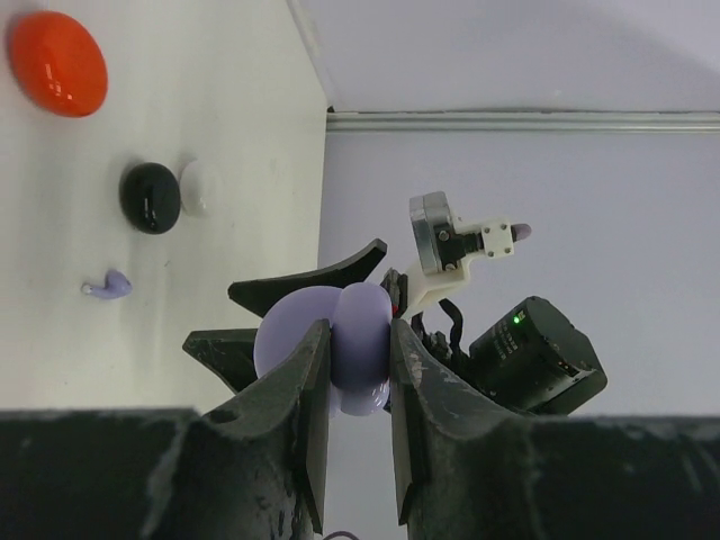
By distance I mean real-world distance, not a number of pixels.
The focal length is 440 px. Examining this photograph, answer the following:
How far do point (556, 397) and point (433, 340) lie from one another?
0.268 feet

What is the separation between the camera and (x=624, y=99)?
2.691ft

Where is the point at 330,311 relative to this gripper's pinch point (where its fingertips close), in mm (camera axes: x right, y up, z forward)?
(-11, 4, 13)

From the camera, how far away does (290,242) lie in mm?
666

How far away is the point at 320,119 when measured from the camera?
2.710ft

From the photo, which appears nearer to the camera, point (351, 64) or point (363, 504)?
point (351, 64)

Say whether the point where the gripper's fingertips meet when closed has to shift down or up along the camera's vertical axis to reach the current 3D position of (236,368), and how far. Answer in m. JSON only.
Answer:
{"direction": "down", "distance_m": 0.041}

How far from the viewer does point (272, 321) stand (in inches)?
6.28

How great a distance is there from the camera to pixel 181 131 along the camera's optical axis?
0.354m

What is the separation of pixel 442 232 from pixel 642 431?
214 mm

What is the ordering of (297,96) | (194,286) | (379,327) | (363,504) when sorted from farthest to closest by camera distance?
(363,504) > (297,96) > (194,286) > (379,327)

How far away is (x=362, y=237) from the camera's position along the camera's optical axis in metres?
0.908

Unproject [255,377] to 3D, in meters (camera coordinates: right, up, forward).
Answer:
(-0.067, -0.065, 0.264)

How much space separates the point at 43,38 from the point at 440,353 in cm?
27.1

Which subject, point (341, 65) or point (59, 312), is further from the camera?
point (341, 65)

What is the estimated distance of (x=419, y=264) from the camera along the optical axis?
0.905 ft

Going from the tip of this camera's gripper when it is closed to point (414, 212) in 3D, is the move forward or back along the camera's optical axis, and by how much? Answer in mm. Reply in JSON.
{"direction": "forward", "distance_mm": 102}

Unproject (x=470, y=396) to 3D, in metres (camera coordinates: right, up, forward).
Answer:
(0.020, -0.025, 0.084)

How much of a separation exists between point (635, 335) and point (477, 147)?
47.5cm

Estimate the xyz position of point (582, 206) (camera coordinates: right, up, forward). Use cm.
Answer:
(42.4, 12.4, 86.1)

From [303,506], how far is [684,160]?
102.6 cm

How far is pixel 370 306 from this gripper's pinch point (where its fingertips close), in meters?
0.009

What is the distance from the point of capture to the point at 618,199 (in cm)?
85.4

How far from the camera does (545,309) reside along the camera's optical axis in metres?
0.268

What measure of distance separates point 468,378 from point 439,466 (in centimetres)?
22.7

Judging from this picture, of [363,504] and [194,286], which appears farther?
[363,504]

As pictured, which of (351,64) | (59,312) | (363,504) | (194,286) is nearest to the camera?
(59,312)
